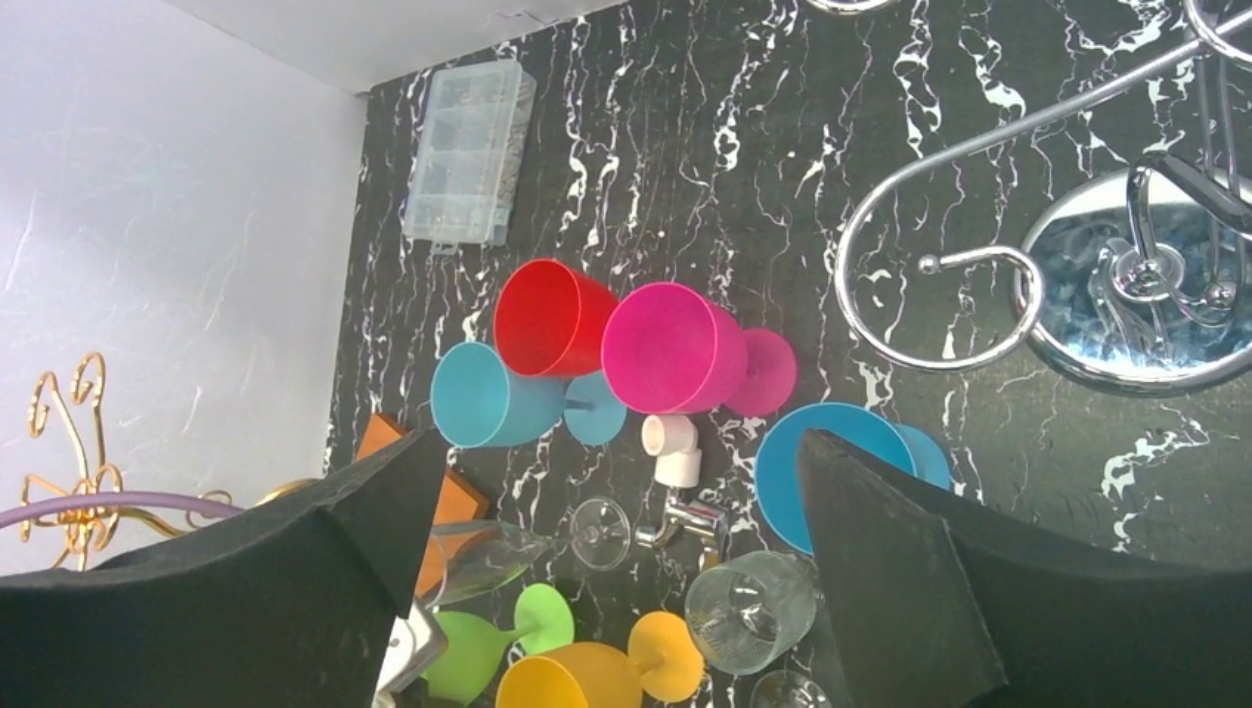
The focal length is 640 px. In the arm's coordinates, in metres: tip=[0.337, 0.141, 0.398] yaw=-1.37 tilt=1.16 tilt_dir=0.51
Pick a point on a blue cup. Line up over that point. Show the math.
Blue cup: at (485, 387)
Spot straight below the gripper: (917, 468)
Gap right in the image ~ -0.307 m
Gap up in the image ~ 0.071 m
Image right, in the arm's axes = (cos(yaw), sin(yaw)) = (cos(-1.37), sin(-1.37)) = (0.199, -0.980)
Image up, in the arm's axes = (-sin(yaw), cos(yaw)) = (0.980, 0.199)
Move = gap right * image right + gap up * image up = -0.307 * (0.199, -0.980) + 0.071 * (0.980, 0.199) = (0.008, 0.315) m
New position = tip + move = (0.337, 0.141) + (0.008, 0.315) = (0.345, 0.456) m
Distance to move = sqrt(0.008**2 + 0.315**2) = 0.315 m
Already lined up (within 0.02 m)? 0.315 >= 0.02, so no
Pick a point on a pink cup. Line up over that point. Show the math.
Pink cup: at (675, 345)
Spot straight below the gripper: (917, 468)
Gap right in the image ~ -0.130 m
Gap up in the image ~ 0.086 m
Image right, in the arm's axes = (cos(yaw), sin(yaw)) = (cos(-1.37), sin(-1.37)) = (0.199, -0.980)
Image up, in the arm's axes = (-sin(yaw), cos(yaw)) = (0.980, 0.199)
Move = gap right * image right + gap up * image up = -0.130 * (0.199, -0.980) + 0.086 * (0.980, 0.199) = (0.058, 0.145) m
New position = tip + move = (0.337, 0.141) + (0.058, 0.145) = (0.395, 0.286) m
Distance to move = sqrt(0.058**2 + 0.145**2) = 0.156 m
Already lined up (within 0.02 m)? 0.156 >= 0.02, so no
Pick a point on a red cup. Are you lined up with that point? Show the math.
Red cup: at (554, 309)
Spot straight below the gripper: (917, 468)
Gap right in the image ~ -0.232 m
Gap up in the image ~ 0.127 m
Image right, in the arm's axes = (cos(yaw), sin(yaw)) = (cos(-1.37), sin(-1.37)) = (0.199, -0.980)
Image up, in the arm's axes = (-sin(yaw), cos(yaw)) = (0.980, 0.199)
Move = gap right * image right + gap up * image up = -0.232 * (0.199, -0.980) + 0.127 * (0.980, 0.199) = (0.078, 0.253) m
New position = tip + move = (0.337, 0.141) + (0.078, 0.253) = (0.415, 0.394) m
Distance to move = sqrt(0.078**2 + 0.253**2) = 0.265 m
Lined up (within 0.02 m)? 0.265 >= 0.02, so no
